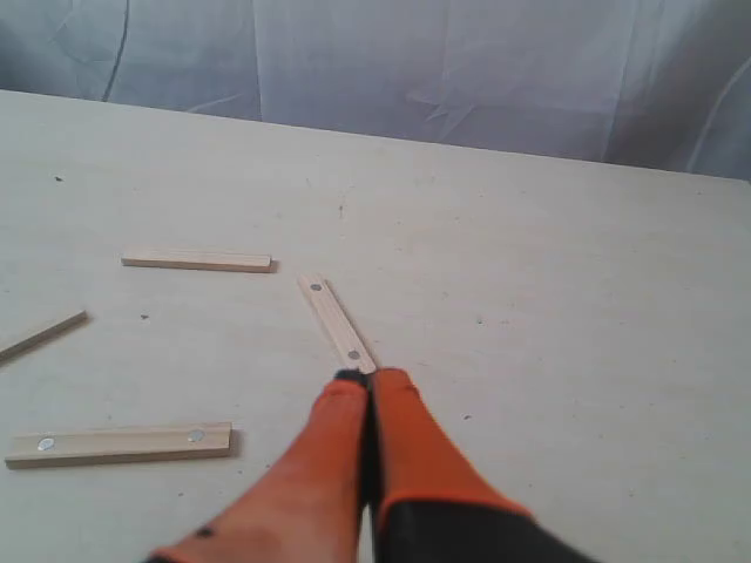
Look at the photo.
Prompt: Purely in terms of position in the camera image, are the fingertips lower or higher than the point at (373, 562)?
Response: Higher

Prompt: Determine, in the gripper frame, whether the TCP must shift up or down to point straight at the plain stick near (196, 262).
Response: Down

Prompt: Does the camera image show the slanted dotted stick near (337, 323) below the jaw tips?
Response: No

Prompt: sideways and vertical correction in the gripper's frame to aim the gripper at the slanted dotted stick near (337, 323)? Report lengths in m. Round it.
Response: Left: 0.02 metres; down: 0.11 metres

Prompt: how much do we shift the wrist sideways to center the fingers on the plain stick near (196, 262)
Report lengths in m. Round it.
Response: Left: 0.13 metres

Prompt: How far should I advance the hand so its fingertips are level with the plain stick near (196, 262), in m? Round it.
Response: About 0.32 metres

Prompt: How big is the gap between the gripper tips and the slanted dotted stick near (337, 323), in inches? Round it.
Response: About 11 inches

